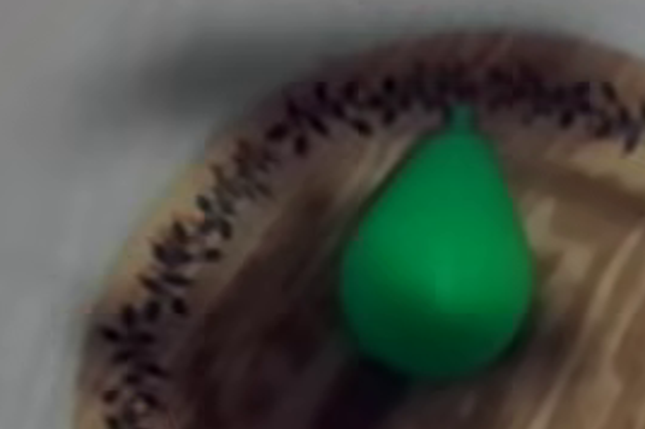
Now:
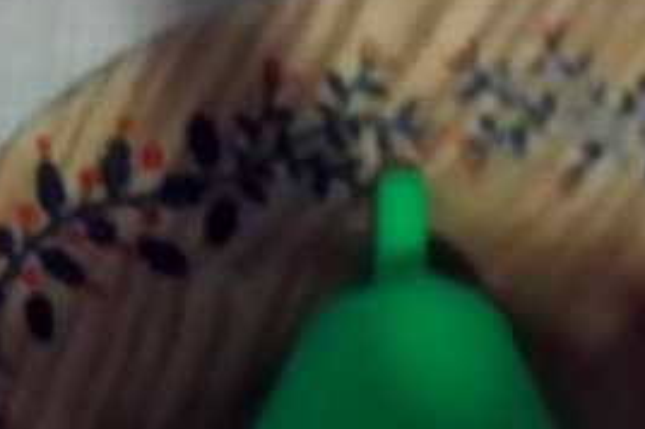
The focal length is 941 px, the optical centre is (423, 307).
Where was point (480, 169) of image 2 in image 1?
[493, 111]
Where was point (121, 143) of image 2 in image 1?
[353, 81]
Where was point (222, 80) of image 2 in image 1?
[398, 64]
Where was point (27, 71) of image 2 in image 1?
[314, 50]
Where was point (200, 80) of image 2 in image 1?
[390, 63]
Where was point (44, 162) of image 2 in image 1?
[318, 83]
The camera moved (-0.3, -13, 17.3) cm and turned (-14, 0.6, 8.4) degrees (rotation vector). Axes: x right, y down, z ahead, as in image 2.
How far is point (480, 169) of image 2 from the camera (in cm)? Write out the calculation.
Same point in image 1: (493, 111)
Lens distortion: small
Without the rotation = (493, 111) rotated by (14, -0.6, -8.4) degrees = (439, -155)
Shift in y = -155 - 169 = -324 px
Pixels from centre = -155 - 307 = -462 px
Depth = (focal length * move down - pixels from centre * move ahead) / shift = (941 * (-13) - (-462) * 17.3) / (-324) = (-12233 - (-7992.6)) / (-324) = -4240.4 / (-324) = 13.1 cm
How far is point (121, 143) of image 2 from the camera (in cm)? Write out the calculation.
Same point in image 1: (353, 81)
Lens distortion: too large to triangulate
Depth by eye ~ 12.8 cm
